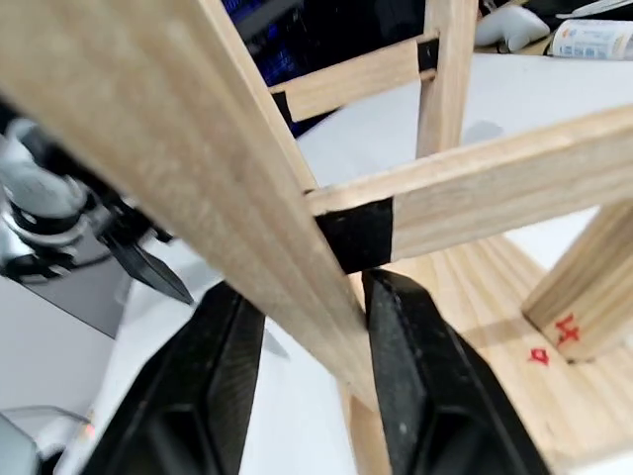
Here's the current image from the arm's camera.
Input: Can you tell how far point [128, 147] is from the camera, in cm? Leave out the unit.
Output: 4.4
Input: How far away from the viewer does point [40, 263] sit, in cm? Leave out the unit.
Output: 28.0
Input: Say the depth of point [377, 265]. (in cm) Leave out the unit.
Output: 8.3
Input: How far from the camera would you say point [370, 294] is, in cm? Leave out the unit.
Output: 8.5
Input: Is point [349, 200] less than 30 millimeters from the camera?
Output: No.
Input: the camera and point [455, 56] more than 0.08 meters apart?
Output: Yes.
